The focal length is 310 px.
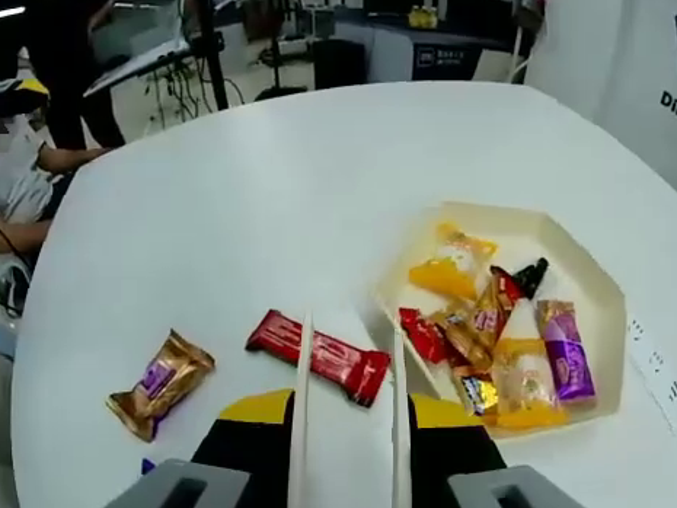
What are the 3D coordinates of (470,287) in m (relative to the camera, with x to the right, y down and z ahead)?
(0.095, 0.024, 0.205)

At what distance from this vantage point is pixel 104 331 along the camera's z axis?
0.207 metres

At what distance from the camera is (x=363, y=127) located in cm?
43.2

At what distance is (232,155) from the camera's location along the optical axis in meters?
0.387

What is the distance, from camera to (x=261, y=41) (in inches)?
134.93

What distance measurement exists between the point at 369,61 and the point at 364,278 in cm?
247.4

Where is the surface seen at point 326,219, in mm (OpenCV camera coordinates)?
(-11, -33, 293)

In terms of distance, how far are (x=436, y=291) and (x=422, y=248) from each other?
36 millimetres

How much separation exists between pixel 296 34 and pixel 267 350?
499.2cm

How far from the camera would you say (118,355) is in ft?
0.632

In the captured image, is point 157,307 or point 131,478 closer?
point 131,478

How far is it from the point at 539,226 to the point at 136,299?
1.247ft

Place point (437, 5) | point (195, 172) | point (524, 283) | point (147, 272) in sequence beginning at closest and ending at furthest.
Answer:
point (524, 283), point (147, 272), point (195, 172), point (437, 5)

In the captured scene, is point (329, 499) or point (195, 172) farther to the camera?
point (195, 172)

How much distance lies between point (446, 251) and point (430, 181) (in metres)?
0.136

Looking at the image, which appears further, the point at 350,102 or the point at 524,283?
the point at 350,102

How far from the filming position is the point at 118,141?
1.364m

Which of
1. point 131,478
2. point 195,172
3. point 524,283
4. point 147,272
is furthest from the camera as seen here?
point 195,172

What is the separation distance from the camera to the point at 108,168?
40.6 cm

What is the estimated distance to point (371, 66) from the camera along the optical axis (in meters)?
2.135

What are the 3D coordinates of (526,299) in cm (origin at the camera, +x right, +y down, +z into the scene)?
(15.3, 3.7, 21.6)

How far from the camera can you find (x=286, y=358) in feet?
0.629

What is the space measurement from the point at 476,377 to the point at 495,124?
474mm
